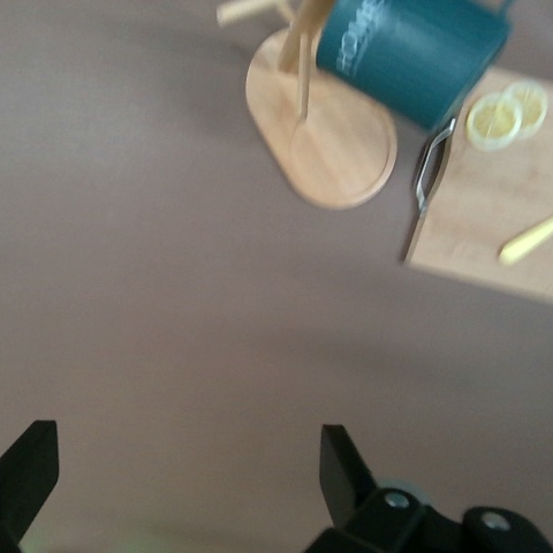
The hand-frame displacement from the fingertips to the cup is 13.1 cm to the right, 19.0 cm up and 12.2 cm forward.
